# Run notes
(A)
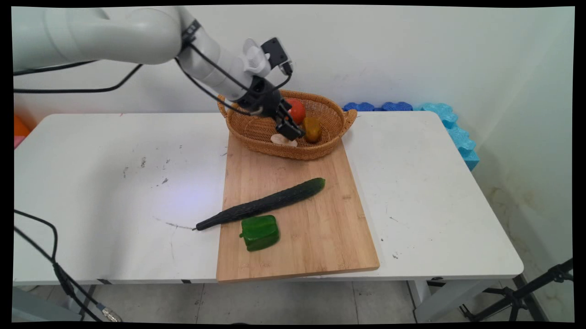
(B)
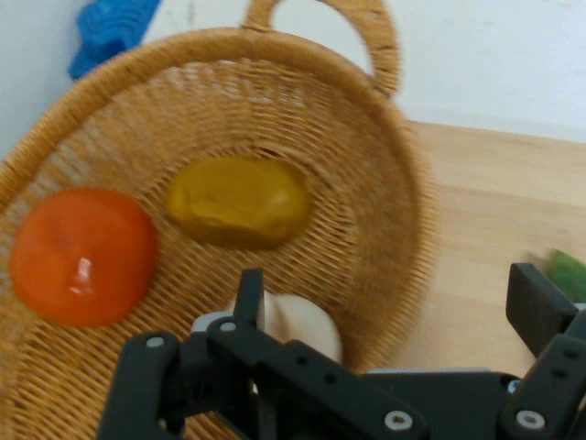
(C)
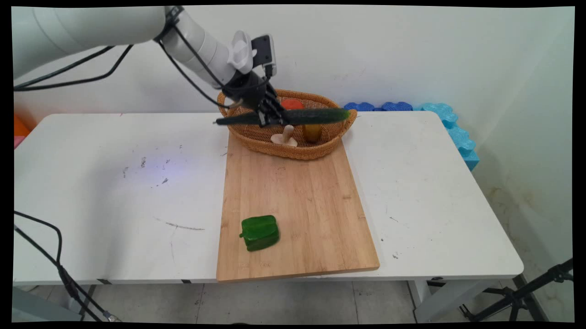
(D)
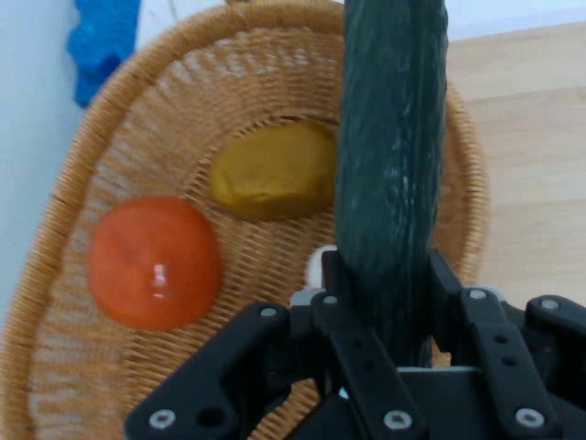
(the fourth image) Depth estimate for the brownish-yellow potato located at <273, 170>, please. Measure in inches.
It's 13 inches away.
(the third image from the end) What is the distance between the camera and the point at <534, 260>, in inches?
The point at <534, 260> sits about 14 inches away.
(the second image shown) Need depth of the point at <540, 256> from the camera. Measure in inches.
Close to 14 inches.
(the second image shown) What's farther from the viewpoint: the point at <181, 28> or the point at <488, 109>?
The more distant is the point at <181, 28>.
